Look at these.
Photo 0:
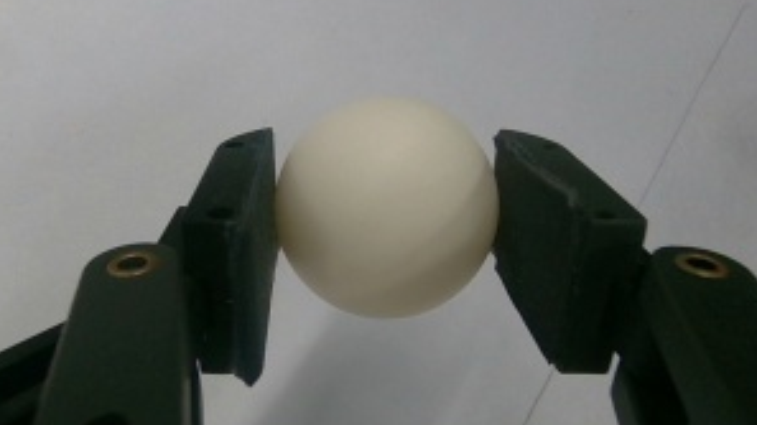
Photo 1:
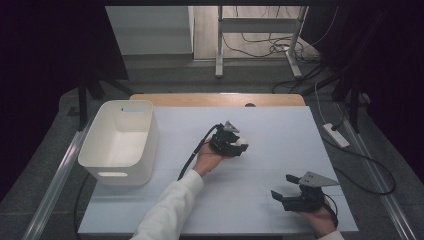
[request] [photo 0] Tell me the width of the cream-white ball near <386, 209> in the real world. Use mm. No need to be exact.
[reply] 40
